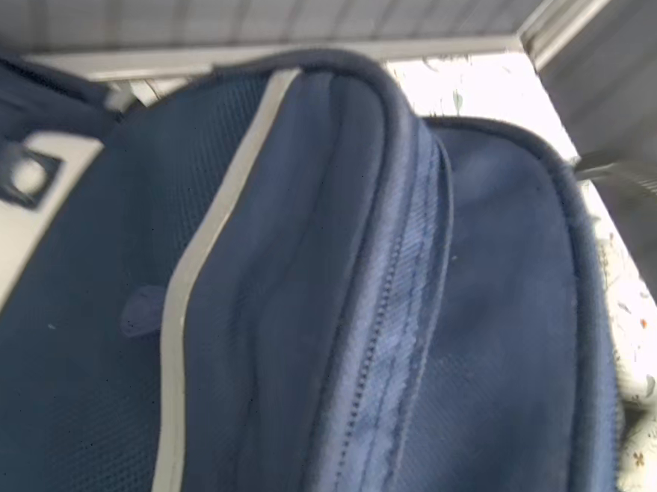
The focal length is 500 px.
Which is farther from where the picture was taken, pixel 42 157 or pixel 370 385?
pixel 42 157

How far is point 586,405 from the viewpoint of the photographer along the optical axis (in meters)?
0.101

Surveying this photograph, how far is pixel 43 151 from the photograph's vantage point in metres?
0.252

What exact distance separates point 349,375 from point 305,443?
0.54 inches

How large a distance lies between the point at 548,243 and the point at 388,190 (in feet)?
0.141

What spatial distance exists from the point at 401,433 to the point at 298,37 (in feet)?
1.646

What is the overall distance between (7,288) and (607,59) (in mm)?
693

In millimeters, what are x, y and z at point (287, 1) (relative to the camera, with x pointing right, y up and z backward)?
(-40, 204, -491)

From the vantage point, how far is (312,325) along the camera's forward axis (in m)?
0.097

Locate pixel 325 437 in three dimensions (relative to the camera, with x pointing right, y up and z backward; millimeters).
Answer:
(-1, -31, -83)

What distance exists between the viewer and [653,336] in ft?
1.837

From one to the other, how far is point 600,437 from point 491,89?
1.858 ft

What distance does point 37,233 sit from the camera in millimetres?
227

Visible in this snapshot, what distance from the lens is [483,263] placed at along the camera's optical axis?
12.1 centimetres

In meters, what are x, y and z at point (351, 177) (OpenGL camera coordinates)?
(0.004, 0.013, -0.110)

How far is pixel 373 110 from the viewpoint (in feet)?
0.377

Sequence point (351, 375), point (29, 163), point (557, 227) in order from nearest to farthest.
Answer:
point (351, 375), point (557, 227), point (29, 163)

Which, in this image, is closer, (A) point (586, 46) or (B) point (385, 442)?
(B) point (385, 442)

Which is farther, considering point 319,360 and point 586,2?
point 586,2

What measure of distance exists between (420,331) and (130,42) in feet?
1.431

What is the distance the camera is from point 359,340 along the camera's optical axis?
0.090 meters

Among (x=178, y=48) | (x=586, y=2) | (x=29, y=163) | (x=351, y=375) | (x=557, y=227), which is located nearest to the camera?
(x=351, y=375)

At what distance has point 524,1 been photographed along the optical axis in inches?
25.86
